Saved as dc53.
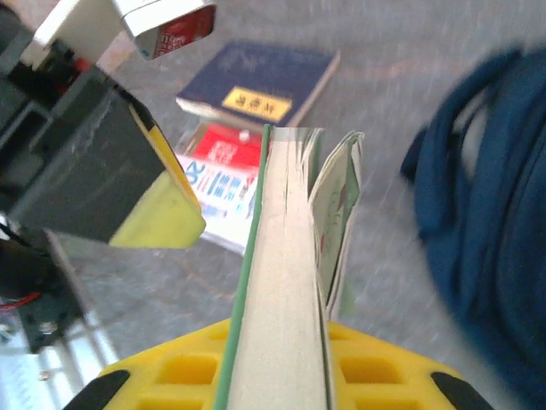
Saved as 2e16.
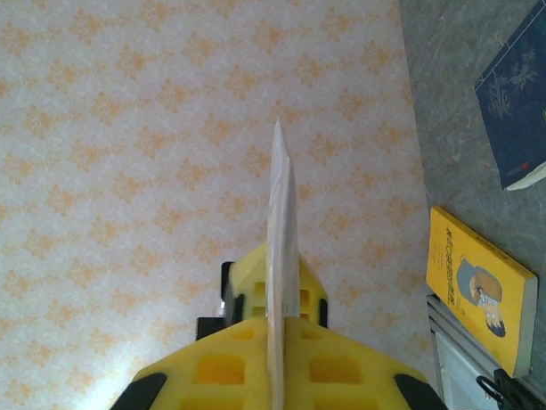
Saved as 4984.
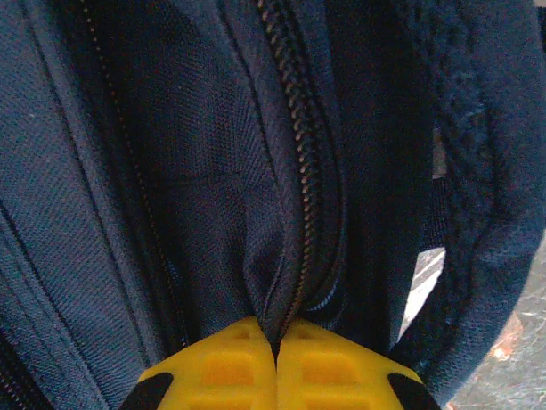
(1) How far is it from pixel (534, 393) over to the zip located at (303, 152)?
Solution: It's about 15.9 cm.
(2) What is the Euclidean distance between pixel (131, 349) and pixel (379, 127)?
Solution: I get 9.2 cm.
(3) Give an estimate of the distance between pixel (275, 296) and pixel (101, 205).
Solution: I'd say 4.7 cm.
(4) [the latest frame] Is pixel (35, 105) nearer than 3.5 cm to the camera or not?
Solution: No.
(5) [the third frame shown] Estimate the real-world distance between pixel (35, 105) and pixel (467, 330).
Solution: Around 10.5 cm.
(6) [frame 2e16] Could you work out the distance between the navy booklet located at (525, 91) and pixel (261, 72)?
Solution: My estimate is 41.8 cm.
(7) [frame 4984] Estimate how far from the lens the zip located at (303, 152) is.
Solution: It's about 7.0 cm away.
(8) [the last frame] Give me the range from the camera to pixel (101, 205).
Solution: It's roughly 8.5 cm from the lens.
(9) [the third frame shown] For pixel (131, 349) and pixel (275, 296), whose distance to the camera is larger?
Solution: Pixel (131, 349) lies farther out.
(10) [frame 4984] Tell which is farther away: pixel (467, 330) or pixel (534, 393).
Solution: Looks like pixel (534, 393).
